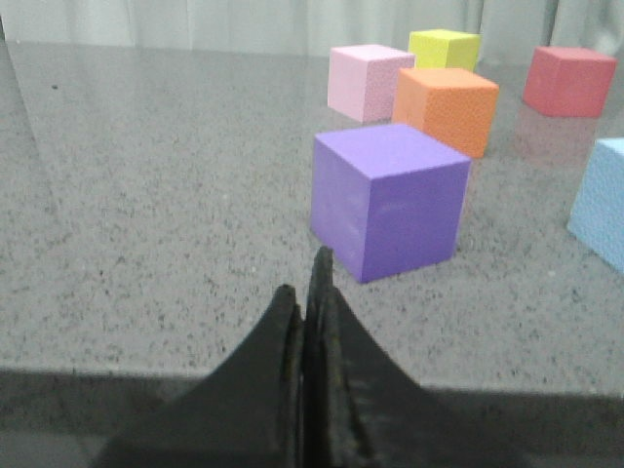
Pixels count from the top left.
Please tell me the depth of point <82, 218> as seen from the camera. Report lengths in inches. 11.4 inches.
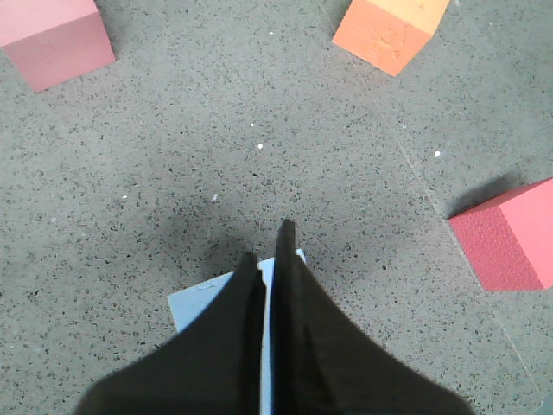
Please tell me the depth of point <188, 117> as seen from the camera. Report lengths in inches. 12.6 inches.
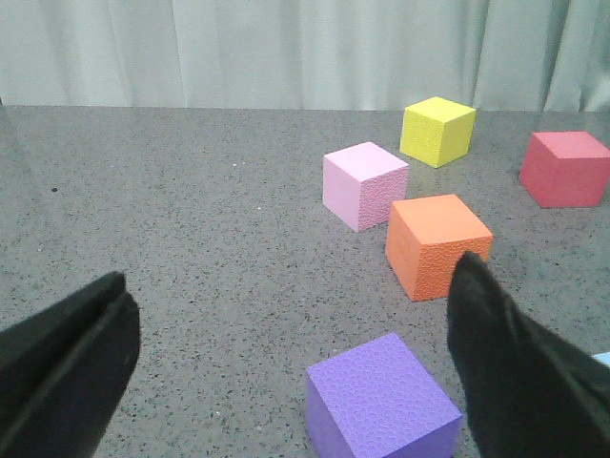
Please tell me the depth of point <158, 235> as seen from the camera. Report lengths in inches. 18.1 inches.
